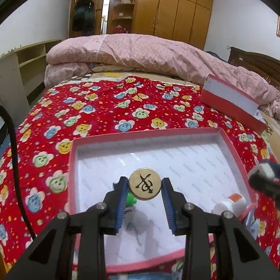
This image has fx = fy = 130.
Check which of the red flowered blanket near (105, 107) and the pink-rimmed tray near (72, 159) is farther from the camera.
the red flowered blanket
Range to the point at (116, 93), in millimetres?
~372 millimetres
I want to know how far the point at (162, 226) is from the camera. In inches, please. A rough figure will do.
~6 inches
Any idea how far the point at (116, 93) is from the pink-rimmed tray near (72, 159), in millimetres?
~269 millimetres
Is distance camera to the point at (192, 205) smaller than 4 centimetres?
no
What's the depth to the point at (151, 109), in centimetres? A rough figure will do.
~31 centimetres
